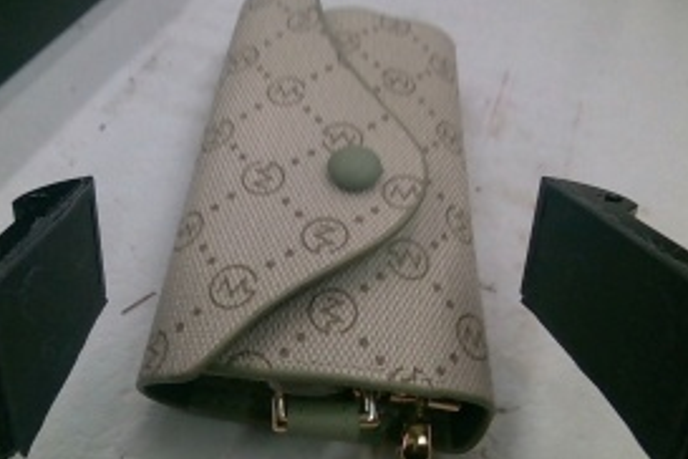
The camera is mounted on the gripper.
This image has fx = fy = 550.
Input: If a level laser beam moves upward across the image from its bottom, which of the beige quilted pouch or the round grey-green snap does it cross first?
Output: The beige quilted pouch.
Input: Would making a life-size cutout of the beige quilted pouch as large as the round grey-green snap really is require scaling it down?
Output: Yes.
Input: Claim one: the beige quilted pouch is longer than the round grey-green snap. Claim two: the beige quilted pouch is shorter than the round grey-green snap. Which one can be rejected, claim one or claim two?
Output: Claim two.
